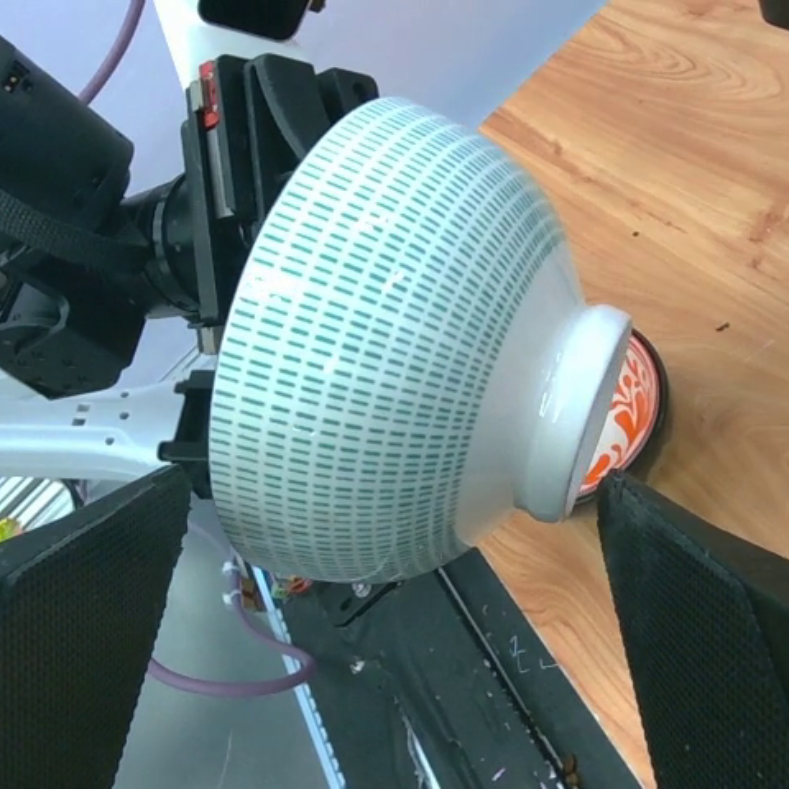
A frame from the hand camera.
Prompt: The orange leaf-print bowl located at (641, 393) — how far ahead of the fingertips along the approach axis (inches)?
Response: 6.7 in more.

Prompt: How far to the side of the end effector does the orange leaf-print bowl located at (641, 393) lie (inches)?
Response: I'd say 5.0 in right.

